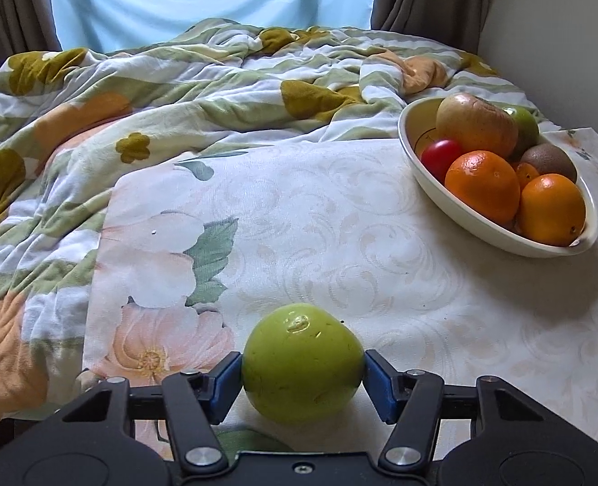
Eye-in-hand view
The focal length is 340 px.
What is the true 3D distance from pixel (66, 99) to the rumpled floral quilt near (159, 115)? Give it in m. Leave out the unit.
0.296
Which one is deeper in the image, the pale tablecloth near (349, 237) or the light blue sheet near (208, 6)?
light blue sheet
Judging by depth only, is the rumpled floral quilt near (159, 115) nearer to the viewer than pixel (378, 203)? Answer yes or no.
no
